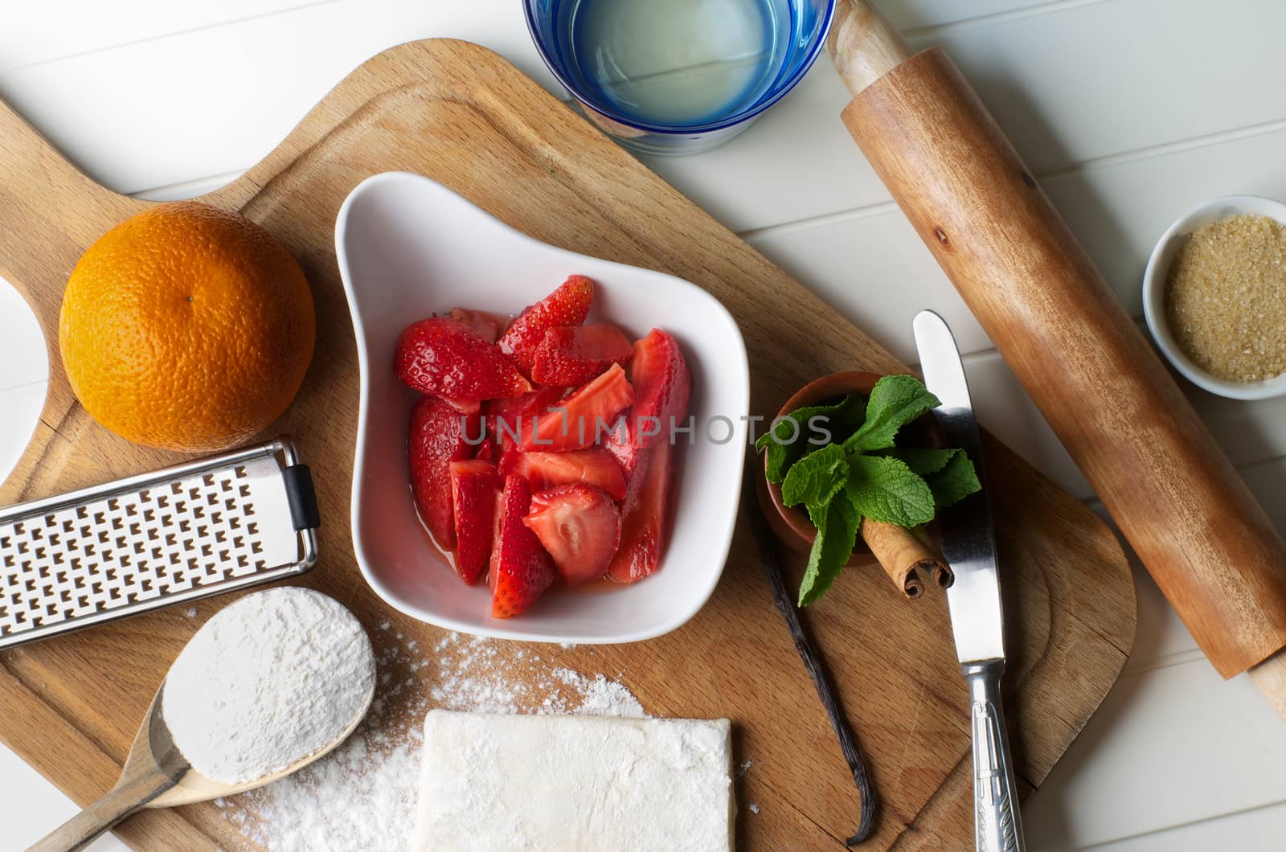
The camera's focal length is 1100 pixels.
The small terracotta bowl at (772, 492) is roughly 2.3 inches across.
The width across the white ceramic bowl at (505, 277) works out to 5.3 inches.
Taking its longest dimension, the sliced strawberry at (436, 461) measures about 1.9 inches.
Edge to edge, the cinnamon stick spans 0.6 inches.
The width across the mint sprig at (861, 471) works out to 2.0 inches.
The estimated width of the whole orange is 3.1 inches.
